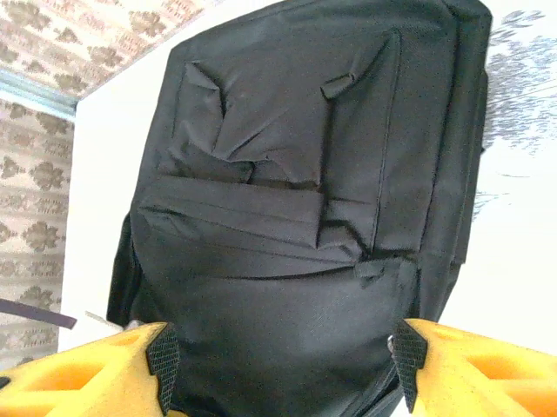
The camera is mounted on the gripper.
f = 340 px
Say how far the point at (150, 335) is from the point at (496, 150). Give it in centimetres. The distance is about 31.1cm.
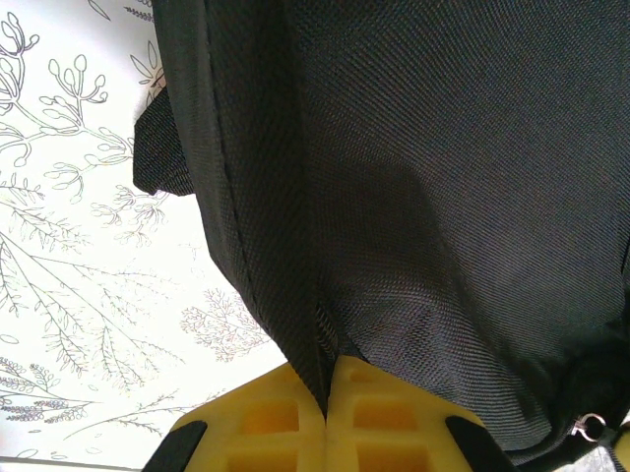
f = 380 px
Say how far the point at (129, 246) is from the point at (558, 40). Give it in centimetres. The distance is about 21.3cm.
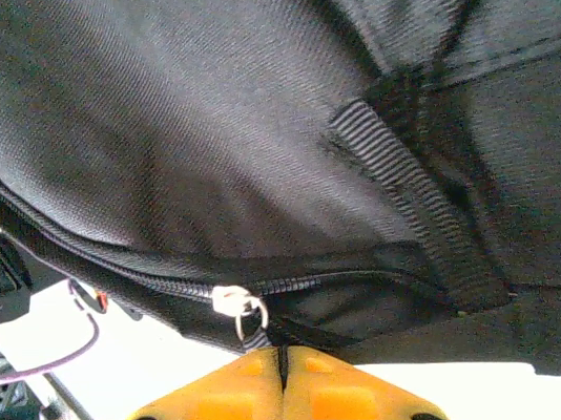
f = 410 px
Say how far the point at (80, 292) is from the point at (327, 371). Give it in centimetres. The distance is about 45.5cm.
